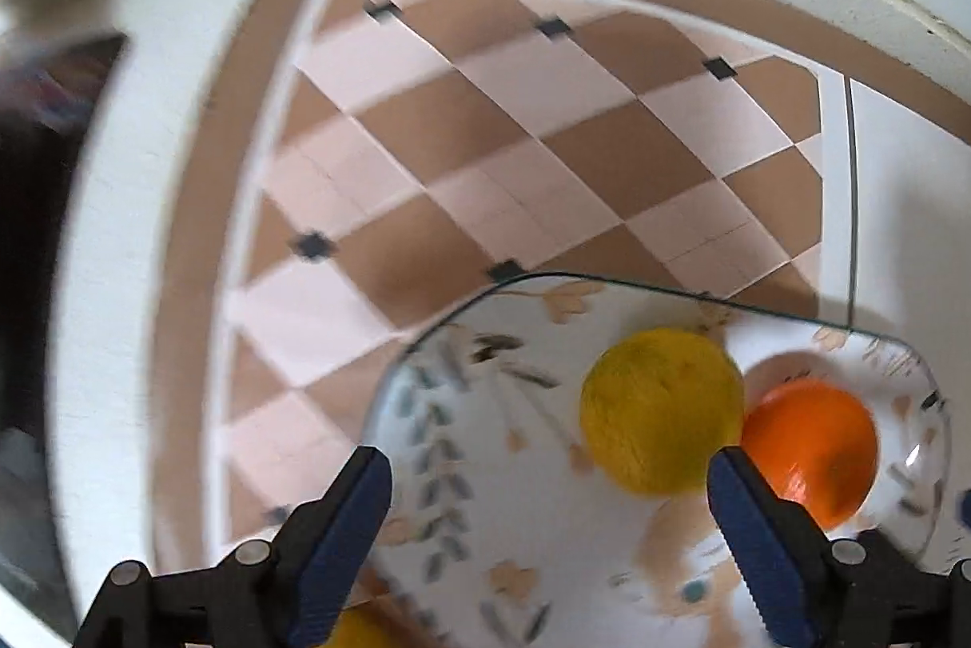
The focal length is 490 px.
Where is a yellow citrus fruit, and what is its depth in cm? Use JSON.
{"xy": [661, 410], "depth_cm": 14.0}
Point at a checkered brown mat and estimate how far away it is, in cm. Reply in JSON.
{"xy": [510, 158], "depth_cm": 19.6}
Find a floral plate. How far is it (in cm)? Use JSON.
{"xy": [510, 494], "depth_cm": 18.4}
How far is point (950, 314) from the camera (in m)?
0.221
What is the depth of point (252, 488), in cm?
18.0
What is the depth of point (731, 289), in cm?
20.5
